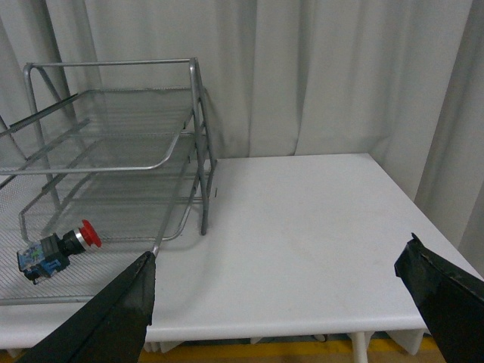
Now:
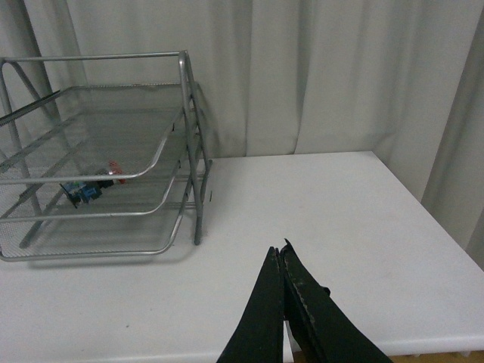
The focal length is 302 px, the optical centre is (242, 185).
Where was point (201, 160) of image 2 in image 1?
[207, 160]
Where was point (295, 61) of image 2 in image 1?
[295, 68]
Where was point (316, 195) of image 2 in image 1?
[314, 192]
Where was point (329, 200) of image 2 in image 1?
[326, 196]
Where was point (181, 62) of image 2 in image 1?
[191, 68]
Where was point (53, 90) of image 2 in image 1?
[71, 93]
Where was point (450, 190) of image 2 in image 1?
[442, 190]
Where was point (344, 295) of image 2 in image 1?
[337, 278]
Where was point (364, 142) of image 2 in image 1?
[360, 144]
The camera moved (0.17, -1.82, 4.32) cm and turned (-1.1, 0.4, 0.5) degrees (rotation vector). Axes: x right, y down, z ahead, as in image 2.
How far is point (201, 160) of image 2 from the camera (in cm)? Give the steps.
Same point in image 1: (207, 160)
Lens distortion: small
With the camera's turn undone = (207, 160) rotated by (1.1, -0.4, -0.5) degrees = (205, 154)
Shift in y = 154 - 160 = -6 px, too small to triangulate
Estimated depth: about 68.2 cm
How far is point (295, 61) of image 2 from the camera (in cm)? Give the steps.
Same point in image 1: (295, 68)
Lens distortion: small
With the camera's turn undone = (295, 68) rotated by (1.1, -0.4, -0.5) degrees = (292, 61)
Shift in x = 292 - 295 = -3 px, too small to triangulate
Estimated depth: about 59.7 cm
